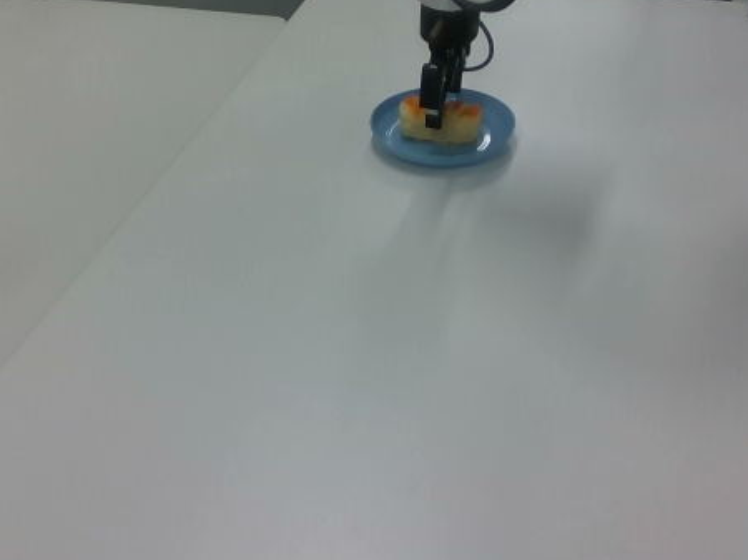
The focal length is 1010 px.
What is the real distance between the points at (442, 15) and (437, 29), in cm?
1.9
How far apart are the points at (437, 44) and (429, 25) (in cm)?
2.6
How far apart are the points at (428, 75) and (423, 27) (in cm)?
6.4
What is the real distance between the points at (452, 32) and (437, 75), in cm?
5.6
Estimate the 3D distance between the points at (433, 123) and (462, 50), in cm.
10.2
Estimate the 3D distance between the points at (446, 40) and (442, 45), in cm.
0.8
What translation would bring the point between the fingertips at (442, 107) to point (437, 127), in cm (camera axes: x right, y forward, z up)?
-1.3, -3.7, -3.2
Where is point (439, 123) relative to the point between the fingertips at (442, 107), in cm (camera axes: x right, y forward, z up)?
-1.2, -4.1, -2.8
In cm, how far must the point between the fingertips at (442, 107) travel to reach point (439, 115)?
5.4
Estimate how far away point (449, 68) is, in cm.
131.3
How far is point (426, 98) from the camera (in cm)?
130.9
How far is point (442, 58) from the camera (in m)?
1.296
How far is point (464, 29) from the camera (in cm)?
126.7
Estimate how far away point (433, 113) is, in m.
1.331
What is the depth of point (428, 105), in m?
1.305
